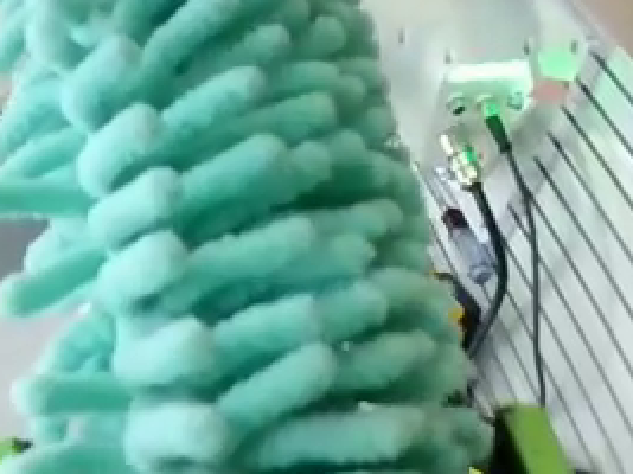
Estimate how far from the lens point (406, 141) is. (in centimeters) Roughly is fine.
about 75 cm
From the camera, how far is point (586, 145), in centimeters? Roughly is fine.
about 68 cm
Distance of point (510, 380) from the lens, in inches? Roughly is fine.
about 31 in
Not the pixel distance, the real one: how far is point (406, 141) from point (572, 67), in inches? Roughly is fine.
about 6 in
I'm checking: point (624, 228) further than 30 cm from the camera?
yes
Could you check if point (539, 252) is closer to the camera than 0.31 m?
no
